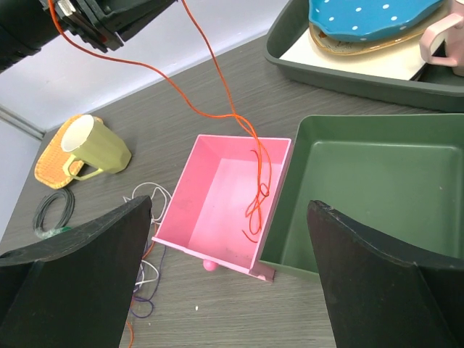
Would telling the robot to swing its gripper rightward in the camera frame send it away from it or toward it, with respect to the pink mug? Toward it
Say the pink mug is blown rightward. Does it drift toward the edge or the middle of the image? The edge
